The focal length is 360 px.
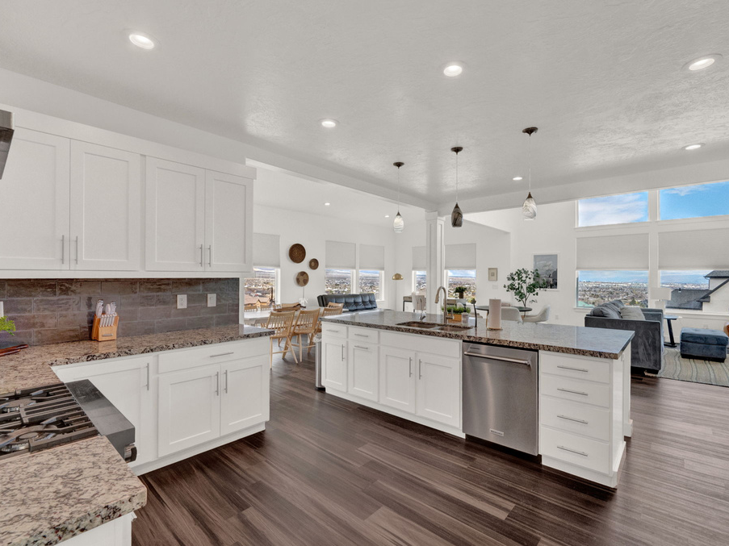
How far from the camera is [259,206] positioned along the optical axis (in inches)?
316

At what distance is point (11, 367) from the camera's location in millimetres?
1921

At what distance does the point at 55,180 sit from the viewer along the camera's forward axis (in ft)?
7.52

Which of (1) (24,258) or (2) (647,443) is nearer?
(1) (24,258)

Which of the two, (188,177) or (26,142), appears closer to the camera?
(26,142)

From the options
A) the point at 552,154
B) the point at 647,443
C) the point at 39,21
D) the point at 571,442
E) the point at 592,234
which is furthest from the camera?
the point at 592,234

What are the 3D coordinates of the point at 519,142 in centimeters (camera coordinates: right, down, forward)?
(154, -130, 353)

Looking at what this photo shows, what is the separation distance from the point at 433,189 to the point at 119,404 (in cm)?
462

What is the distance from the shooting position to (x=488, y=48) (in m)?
2.08

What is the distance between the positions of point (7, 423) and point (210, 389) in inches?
62.1

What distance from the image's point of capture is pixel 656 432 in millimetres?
3153

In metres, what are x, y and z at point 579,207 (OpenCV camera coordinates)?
(5.40, -1.64, 8.93)

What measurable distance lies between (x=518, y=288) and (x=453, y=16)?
8.06 metres

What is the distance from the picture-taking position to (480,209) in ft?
19.3

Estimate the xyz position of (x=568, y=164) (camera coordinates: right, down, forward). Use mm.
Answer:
(2399, -1277, 4171)

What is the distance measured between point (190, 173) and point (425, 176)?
2.92 metres

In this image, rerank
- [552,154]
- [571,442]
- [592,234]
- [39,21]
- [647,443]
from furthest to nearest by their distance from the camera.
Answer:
[592,234] > [552,154] > [647,443] > [571,442] > [39,21]

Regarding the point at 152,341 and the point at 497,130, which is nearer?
the point at 152,341

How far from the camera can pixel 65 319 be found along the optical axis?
2582 mm

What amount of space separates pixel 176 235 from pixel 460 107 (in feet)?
8.04

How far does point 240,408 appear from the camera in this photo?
9.61 feet

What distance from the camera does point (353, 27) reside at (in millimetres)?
1919

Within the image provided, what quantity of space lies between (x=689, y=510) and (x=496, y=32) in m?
2.97
